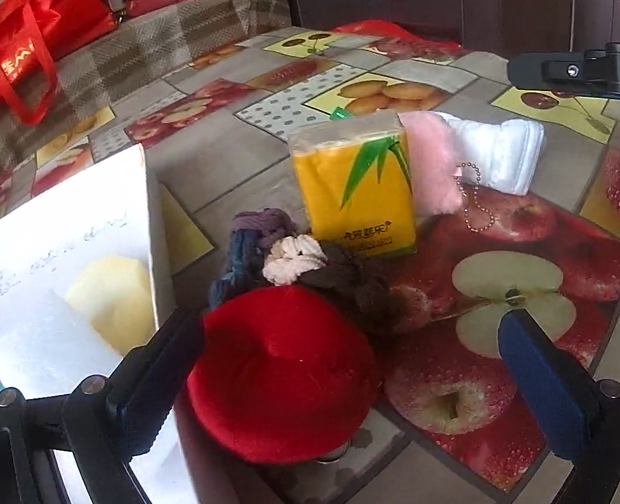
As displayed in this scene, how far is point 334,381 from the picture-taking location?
0.343ft

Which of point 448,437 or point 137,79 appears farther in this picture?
point 137,79

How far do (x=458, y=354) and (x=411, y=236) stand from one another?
64 mm

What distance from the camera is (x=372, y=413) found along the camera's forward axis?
0.133m

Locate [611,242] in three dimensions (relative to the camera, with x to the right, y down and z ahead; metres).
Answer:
(0.172, 0.000, 0.152)

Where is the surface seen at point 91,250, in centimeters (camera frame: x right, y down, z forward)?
(-17.2, 0.3, 24.2)

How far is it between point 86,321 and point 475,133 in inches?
8.99

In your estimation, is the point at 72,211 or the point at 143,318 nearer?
the point at 143,318

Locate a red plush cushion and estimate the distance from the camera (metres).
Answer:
(286, 376), 0.105 metres

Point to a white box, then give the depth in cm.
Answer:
(65,254), 24.6 cm

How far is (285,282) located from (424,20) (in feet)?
2.564

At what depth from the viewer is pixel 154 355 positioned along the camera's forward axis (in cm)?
8.6

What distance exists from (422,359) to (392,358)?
0.50 inches

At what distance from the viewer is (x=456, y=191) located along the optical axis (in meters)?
0.179

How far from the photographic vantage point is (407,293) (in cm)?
16.8

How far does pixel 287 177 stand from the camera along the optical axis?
0.855ft

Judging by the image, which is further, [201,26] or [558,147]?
[201,26]

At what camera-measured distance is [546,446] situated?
0.103m

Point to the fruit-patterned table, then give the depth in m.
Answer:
(471, 503), 0.098 m

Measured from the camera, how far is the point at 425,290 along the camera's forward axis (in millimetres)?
166
